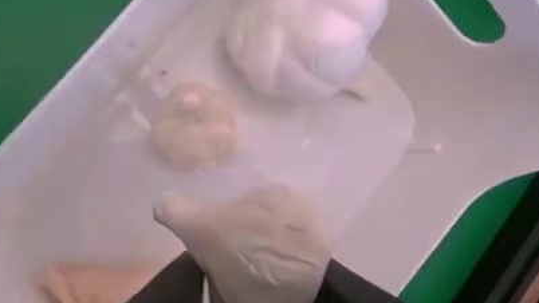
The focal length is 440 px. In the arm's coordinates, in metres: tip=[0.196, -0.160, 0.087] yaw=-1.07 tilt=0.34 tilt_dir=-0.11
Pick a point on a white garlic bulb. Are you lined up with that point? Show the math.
White garlic bulb: at (255, 259)
Spot straight below the gripper: (258, 267)
Error right in the picture ≈ -0.007 m
Error up in the picture ≈ 0.007 m
Picture right, in the arm's axes = (cos(yaw), sin(yaw)) = (cos(-1.07), sin(-1.07)) = (0.480, -0.877)
Picture up, in the arm's axes = (-sin(yaw), cos(yaw)) = (0.877, 0.480)
Move = error right × picture right + error up × picture up = -0.007 × (0.480, -0.877) + 0.007 × (0.877, 0.480) = (0.003, 0.009) m
New position = tip + move = (0.196, -0.160) + (0.003, 0.009) = (0.199, -0.151) m
Length of the move = √(0.003² + 0.009²) = 0.009 m
Lined up (within 0.02 m)? 0.009 < 0.02, so yes
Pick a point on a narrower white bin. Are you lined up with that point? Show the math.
Narrower white bin: at (484, 98)
Spot straight below the gripper: (258, 267)
Error right in the picture ≈ 0.105 m
Error up in the picture ≈ 0.051 m
Picture right, in the arm's axes = (cos(yaw), sin(yaw)) = (cos(-1.07), sin(-1.07)) = (0.480, -0.877)
Picture up, in the arm's axes = (-sin(yaw), cos(yaw)) = (0.877, 0.480)
Move = error right × picture right + error up × picture up = 0.105 × (0.480, -0.877) + 0.051 × (0.877, 0.480) = (0.095, -0.068) m
New position = tip + move = (0.196, -0.160) + (0.095, -0.068) = (0.291, -0.228) m
Length of the move = √(0.095² + (-0.068)²) = 0.117 m
Lined up (within 0.02 m)? 0.117 ≥ 0.02, so no
